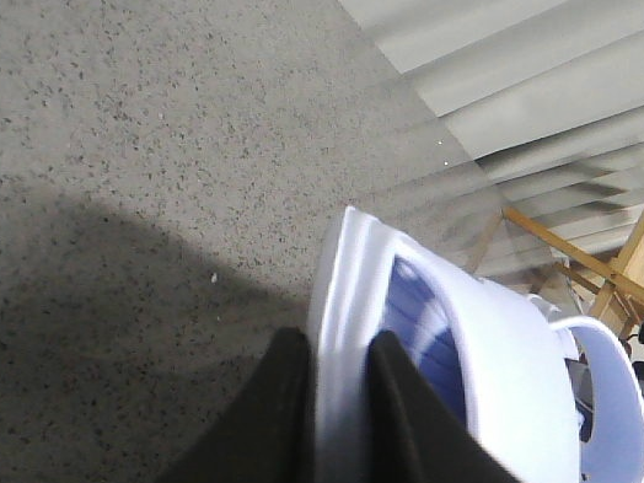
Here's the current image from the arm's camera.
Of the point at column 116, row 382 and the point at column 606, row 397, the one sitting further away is the point at column 116, row 382.
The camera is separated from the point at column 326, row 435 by ten centimetres.
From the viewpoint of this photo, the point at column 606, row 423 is eighteen centimetres away.
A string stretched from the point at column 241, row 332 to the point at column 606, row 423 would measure sixteen centimetres.
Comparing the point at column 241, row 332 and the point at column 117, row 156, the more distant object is the point at column 241, row 332.
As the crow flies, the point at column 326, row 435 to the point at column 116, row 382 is fourteen centimetres.
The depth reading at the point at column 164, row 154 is twenty-seven centimetres.
